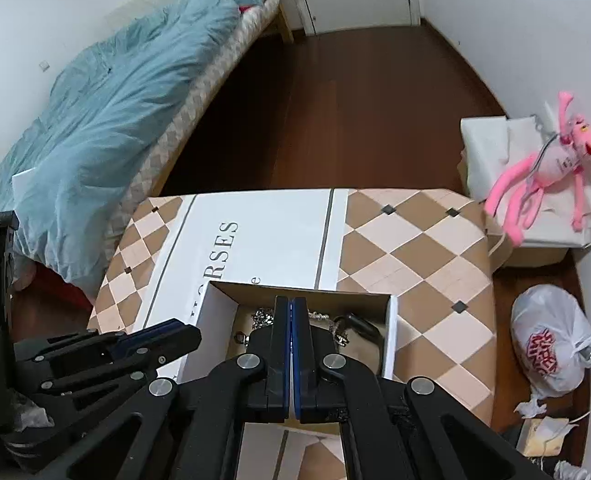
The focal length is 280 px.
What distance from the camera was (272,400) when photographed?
6.9 centimetres

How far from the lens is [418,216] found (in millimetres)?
324

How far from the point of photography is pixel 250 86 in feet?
5.065

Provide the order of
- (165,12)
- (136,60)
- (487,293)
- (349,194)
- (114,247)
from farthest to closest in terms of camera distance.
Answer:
(165,12) > (136,60) > (114,247) > (349,194) > (487,293)

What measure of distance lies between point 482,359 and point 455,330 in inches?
1.75

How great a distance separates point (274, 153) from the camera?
1.147 metres

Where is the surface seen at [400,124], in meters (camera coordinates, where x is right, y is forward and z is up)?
(0.442, 1.059, 0.481)

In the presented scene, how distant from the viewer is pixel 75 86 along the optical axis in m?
1.138

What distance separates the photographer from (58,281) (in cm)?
55.5

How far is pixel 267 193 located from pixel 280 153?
78.5 centimetres

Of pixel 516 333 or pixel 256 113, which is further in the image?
pixel 256 113

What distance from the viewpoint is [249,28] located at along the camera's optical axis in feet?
3.408

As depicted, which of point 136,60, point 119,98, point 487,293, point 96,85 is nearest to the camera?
point 487,293

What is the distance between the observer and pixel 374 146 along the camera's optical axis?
40.47 inches

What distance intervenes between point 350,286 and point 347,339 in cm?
6.0

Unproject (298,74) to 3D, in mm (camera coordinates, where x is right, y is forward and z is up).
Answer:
(23, 1483, 985)

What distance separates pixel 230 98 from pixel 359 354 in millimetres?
1647

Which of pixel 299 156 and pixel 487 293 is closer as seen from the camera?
pixel 487 293

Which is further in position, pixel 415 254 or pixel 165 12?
pixel 165 12

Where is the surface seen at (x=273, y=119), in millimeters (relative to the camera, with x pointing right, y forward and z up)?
(-103, 1278, 579)

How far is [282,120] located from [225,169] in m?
0.368

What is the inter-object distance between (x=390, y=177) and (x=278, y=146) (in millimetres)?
499

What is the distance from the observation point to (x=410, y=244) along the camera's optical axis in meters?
0.309
